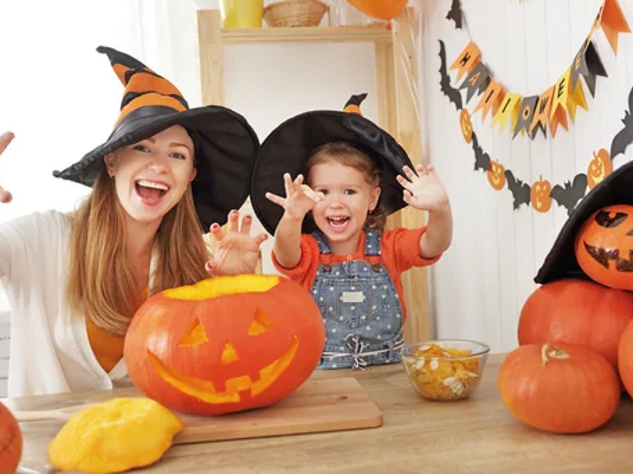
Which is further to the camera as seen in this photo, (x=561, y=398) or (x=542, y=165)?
(x=542, y=165)

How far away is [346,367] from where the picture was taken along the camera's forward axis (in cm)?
144

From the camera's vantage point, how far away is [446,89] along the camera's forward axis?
2076 mm

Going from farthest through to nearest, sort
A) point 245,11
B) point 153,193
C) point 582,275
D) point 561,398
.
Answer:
1. point 245,11
2. point 153,193
3. point 582,275
4. point 561,398

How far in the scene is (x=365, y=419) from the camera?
2.96ft

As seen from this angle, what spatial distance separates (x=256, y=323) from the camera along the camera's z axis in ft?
3.16

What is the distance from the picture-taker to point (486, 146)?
1782mm

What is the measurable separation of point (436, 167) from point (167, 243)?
109 centimetres

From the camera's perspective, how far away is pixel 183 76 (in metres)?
2.42

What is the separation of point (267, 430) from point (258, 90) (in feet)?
5.96

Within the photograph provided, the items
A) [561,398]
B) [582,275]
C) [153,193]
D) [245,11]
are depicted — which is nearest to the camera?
[561,398]

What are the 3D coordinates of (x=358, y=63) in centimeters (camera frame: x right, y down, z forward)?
(16, -66, 256)

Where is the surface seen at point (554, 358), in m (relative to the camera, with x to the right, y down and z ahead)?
(0.31, 0.16, 0.86)

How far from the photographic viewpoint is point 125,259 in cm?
142

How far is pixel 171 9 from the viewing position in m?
2.42

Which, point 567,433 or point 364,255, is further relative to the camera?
point 364,255

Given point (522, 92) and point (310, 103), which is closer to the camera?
point (522, 92)

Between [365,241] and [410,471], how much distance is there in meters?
0.90

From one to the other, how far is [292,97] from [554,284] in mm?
1653

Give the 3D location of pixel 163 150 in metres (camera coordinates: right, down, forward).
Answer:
(-0.31, -0.17, 1.36)

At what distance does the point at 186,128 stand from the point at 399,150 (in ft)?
1.50

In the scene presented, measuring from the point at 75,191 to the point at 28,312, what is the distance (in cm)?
101

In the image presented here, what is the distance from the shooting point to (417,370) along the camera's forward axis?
3.30ft
